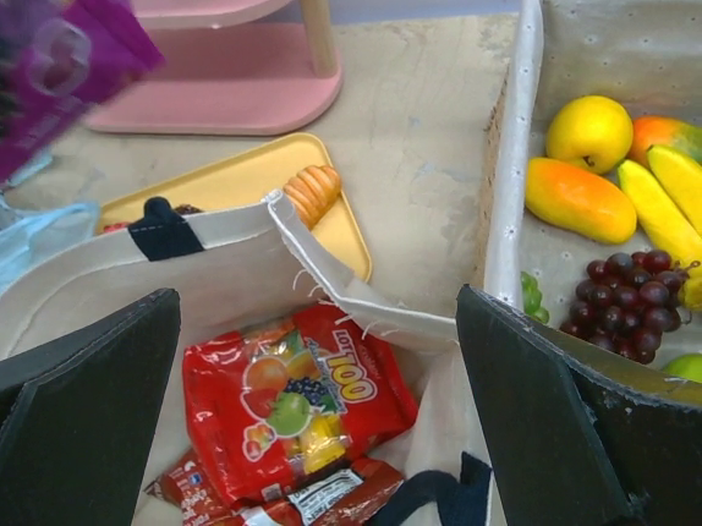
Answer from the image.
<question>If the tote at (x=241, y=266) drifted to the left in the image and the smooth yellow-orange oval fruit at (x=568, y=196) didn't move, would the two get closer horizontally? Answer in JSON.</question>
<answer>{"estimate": "no"}</answer>
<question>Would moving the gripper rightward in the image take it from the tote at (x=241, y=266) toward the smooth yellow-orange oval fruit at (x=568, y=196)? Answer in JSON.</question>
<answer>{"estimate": "yes"}</answer>
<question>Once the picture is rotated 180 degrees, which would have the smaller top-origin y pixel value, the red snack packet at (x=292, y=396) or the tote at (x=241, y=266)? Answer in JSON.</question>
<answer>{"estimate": "the red snack packet"}</answer>
